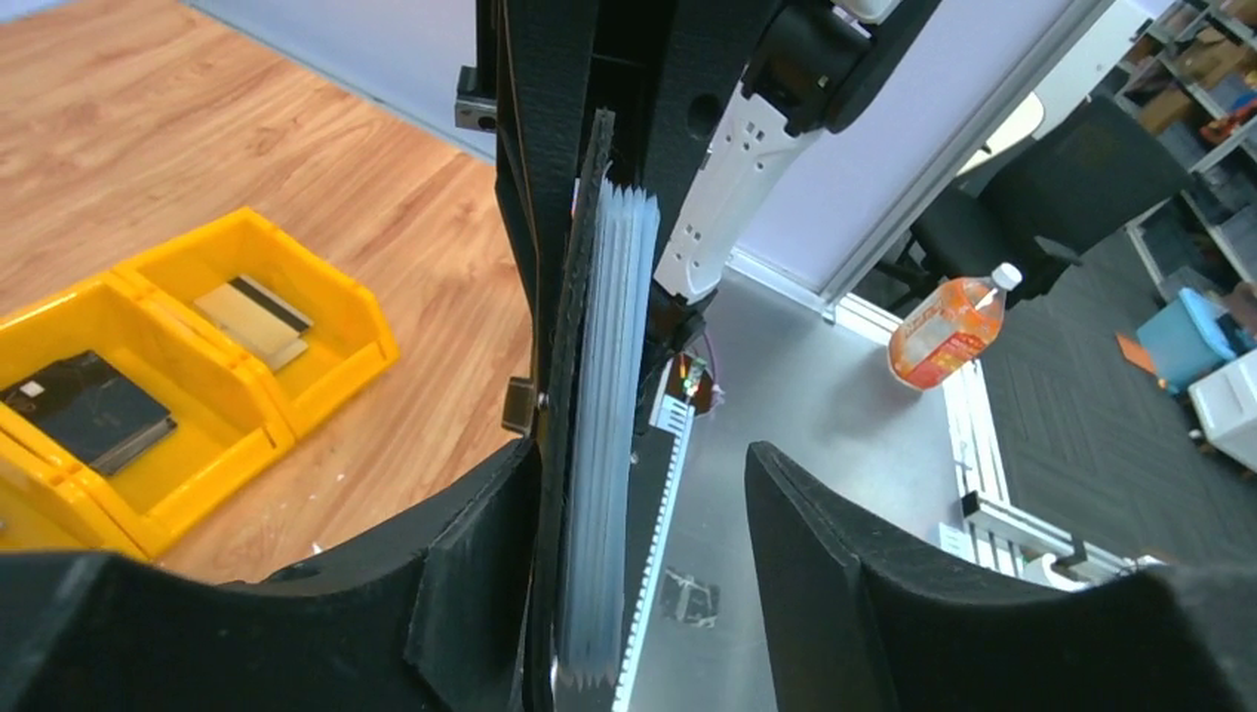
At full length, the bin near (233,248) measures close to 0.186 m.
The camera is separated from the bin near (233,248) by 0.560 m.
